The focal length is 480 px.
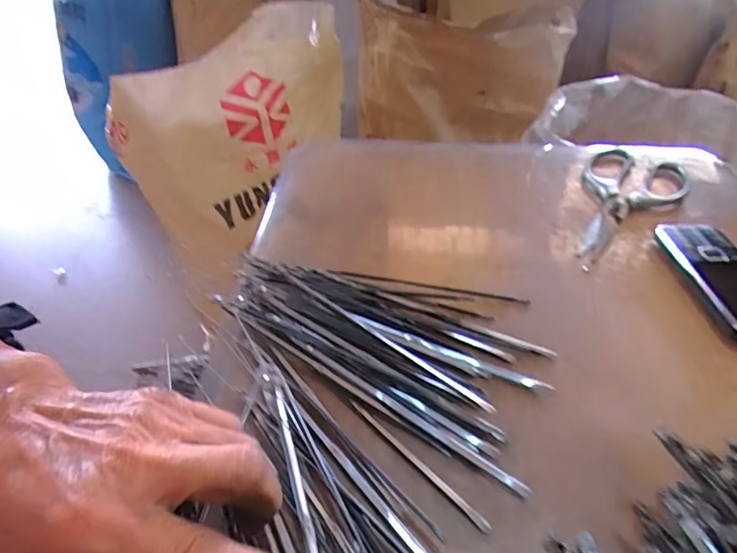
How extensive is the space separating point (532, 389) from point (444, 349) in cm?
6.0

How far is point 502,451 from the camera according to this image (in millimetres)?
269

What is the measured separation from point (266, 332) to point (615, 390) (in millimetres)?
232

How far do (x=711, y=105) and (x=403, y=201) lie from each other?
69.5 centimetres

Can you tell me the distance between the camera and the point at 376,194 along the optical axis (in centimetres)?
49.0

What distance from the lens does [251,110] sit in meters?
0.761

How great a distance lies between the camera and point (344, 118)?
3.234 ft

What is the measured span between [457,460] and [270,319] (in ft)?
0.497

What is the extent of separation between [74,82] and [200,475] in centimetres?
184.8

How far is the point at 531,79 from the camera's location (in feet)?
2.794

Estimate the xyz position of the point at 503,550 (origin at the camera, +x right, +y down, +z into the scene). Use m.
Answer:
(0.065, 0.133, 0.231)

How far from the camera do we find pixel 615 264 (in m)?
0.395

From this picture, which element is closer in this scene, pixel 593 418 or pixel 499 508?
pixel 499 508

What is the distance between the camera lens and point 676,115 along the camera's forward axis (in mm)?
852

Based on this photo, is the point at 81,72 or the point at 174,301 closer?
the point at 81,72

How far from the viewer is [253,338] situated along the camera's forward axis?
319 millimetres

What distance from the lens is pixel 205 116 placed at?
0.724 m

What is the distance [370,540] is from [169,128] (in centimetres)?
65.9

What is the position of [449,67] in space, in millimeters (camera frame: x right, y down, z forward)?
(144, -370, 841)

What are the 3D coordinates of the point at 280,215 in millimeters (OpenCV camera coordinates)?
(-85, -58, 455)

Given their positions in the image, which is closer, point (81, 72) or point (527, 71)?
point (527, 71)

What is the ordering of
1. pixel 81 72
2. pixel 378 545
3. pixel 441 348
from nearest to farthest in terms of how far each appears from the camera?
pixel 378 545 < pixel 441 348 < pixel 81 72

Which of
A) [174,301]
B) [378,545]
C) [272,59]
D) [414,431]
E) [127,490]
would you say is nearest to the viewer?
[127,490]
